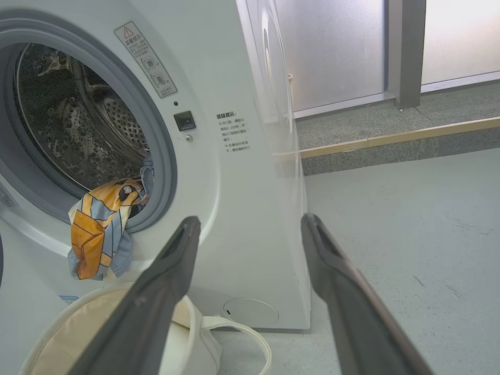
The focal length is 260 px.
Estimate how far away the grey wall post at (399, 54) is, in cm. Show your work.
Actual span ~ 14.1 cm
Edges: (387, 54), (422, 54)
Span in pixels = 422 - 387 = 35 px
Depth = focal length * actual span / span in pixels = 260 * 14.1 / 35 = 104.7 cm
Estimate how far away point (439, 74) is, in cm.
109.5
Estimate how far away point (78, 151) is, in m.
0.603
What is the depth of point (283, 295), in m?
0.454
